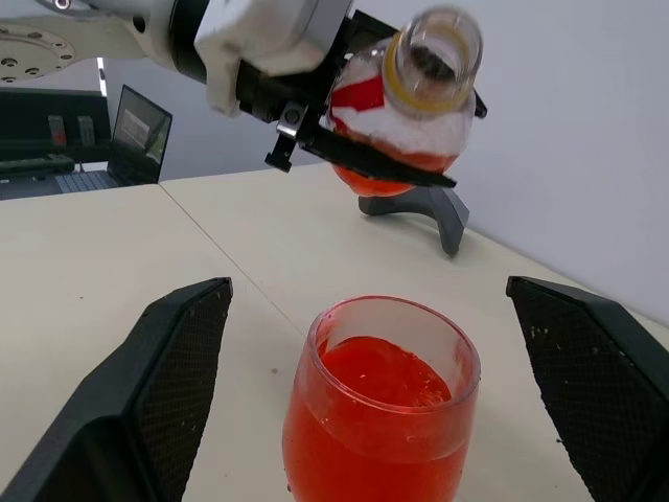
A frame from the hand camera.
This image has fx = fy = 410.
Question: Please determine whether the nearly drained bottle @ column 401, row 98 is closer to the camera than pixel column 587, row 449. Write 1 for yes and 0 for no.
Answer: 0

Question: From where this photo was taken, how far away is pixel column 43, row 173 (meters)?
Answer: 0.958 m

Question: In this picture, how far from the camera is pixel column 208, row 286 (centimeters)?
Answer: 9.1 cm

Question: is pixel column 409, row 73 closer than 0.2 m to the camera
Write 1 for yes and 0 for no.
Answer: 1

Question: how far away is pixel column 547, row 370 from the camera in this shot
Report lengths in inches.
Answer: 3.3 in

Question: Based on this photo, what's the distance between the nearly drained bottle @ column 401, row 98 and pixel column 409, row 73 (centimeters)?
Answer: 1.0 cm

